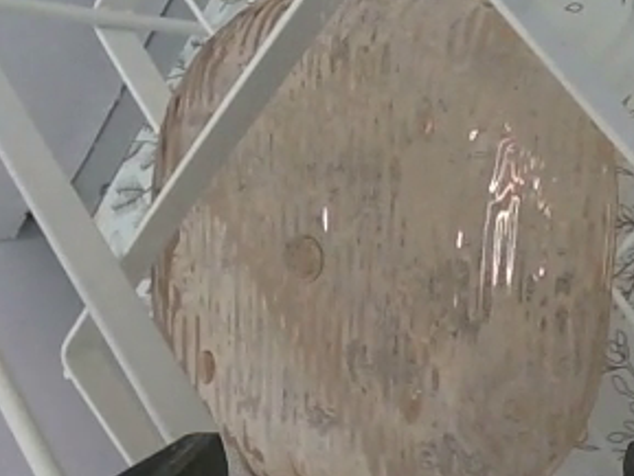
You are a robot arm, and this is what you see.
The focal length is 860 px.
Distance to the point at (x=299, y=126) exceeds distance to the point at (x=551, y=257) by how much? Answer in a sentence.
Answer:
The offset in depth of the point at (x=299, y=126) relative to the point at (x=551, y=257) is 1.2 in.
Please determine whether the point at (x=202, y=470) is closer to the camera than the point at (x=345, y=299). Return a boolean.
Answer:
True
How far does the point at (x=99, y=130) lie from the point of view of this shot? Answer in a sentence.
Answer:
The point at (x=99, y=130) appears at a camera distance of 16.7 in.
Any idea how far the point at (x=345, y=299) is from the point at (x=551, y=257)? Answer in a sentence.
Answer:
As the crow flies, the point at (x=345, y=299) to the point at (x=551, y=257) is 2.0 in.
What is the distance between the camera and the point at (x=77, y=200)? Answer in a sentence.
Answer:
Measured from the camera, the point at (x=77, y=200) is 9.1 in away.
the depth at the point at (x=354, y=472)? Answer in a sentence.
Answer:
By my estimate, the point at (x=354, y=472) is 8.4 in from the camera.
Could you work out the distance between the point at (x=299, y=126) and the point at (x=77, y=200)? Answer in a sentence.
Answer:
In the real scene, the point at (x=299, y=126) and the point at (x=77, y=200) are separated by 2.4 in, point to point.
